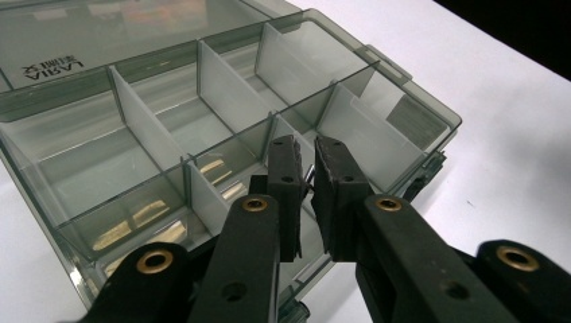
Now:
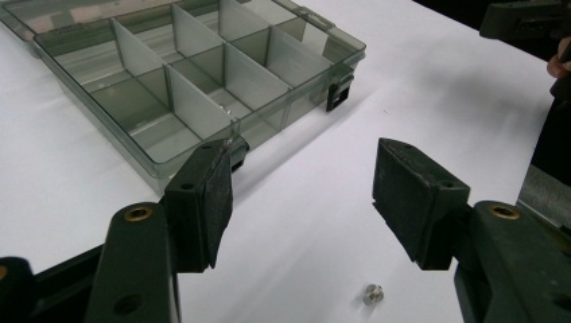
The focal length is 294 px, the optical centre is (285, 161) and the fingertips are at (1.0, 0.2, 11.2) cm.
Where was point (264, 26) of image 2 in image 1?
[324, 79]
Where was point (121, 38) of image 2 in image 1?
[123, 93]
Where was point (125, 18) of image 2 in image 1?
[130, 63]
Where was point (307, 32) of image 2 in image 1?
[372, 83]
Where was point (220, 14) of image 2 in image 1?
[260, 47]
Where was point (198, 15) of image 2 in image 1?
[232, 50]
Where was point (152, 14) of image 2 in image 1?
[170, 55]
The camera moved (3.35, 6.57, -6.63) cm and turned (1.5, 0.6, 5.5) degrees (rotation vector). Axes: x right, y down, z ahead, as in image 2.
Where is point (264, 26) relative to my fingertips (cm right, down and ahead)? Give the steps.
Same point in image 1: (324, 79)
Lens distortion: small
Corrected for the turn = (324, 79) rotated by (-1.5, -0.6, -5.5) degrees = (313, 84)
Parallax in y = 84 - 26 = 58 px
Pixels from centre = 84 - 161 = -77 px
Depth = (focal length × move down - pixels from centre × move ahead) / parallax = (294 × 6.57 - (-77) × (-6.63)) / 58 = (1931.58 - 510.51) / 58 = 1421.07 / 58 = 24.5 cm
Right of the camera ≈ -1.8 cm
Down from the camera ≈ -11.4 cm
From the fingertips = (right, down, depth) - fingertips = (-1.8, -11.4, 24.5) - (1.0, 0.2, 11.2) = (-2.8, -11.6, 13.3) cm
Would closing now pinch that exact spot? no
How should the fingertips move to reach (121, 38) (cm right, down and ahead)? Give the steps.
Same point in image 1: (123, 93)
Lens distortion: small
Corrected for the turn = (123, 93) rotated by (-1.5, -0.6, -5.5) degrees = (114, 117)
Parallax in y = 117 - 38 = 79 px
Pixels from centre = 117 - 161 = -44 px
Depth = (focal length × move down - pixels from centre × move ahead) / parallax = (294 × 6.57 - (-44) × (-6.63)) / 79 = (1931.58 - 291.72) / 79 = 1639.86 / 79 = 20.8 cm
Right of the camera ≈ -11.7 cm
Down from the camera ≈ -8.9 cm
From the fingertips = (right, down, depth) - fingertips = (-11.7, -8.9, 20.8) - (1.0, 0.2, 11.2) = (-12.7, -9.1, 9.6) cm
Would closing now pinch that exact spot? no
